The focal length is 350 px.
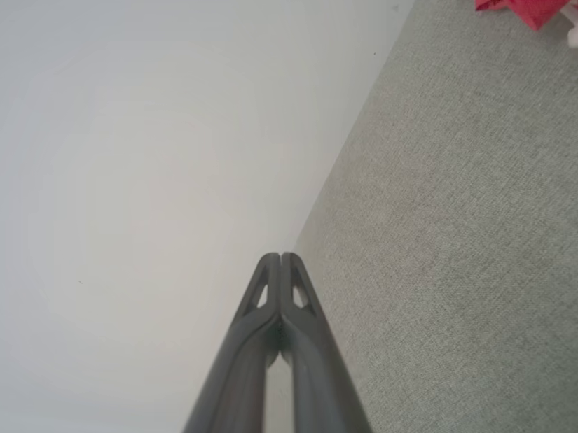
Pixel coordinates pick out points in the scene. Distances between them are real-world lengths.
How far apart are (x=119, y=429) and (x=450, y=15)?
1.03m

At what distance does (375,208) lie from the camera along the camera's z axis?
0.27 meters

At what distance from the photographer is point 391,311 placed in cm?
22.2

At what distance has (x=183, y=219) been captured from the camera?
24.93 inches

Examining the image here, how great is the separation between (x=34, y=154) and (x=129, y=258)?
0.833 ft

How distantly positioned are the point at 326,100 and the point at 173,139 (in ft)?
0.84

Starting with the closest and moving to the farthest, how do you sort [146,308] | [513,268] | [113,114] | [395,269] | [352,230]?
[513,268] < [395,269] < [352,230] < [113,114] < [146,308]

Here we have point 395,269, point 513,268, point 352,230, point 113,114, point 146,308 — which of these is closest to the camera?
point 513,268

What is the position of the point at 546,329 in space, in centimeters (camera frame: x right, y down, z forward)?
(10.0, 4.4, 13.8)

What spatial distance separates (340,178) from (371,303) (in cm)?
16.0

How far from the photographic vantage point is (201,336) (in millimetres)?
767

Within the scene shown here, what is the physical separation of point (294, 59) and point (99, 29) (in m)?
0.28

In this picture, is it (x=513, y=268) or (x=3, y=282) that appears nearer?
(x=513, y=268)

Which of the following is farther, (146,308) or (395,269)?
(146,308)

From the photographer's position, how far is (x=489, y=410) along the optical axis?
0.15m

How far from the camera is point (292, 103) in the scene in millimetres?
549

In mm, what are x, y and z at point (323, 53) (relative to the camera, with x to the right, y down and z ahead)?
(52, -249, 518)

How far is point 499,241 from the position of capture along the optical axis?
16.5 centimetres

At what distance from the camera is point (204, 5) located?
45.7 centimetres

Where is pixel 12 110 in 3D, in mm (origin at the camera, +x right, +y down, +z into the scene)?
(-379, -145, 443)

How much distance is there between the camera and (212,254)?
0.68 metres

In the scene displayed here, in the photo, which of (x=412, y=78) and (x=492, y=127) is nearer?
(x=492, y=127)

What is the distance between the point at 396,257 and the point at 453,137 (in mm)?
83
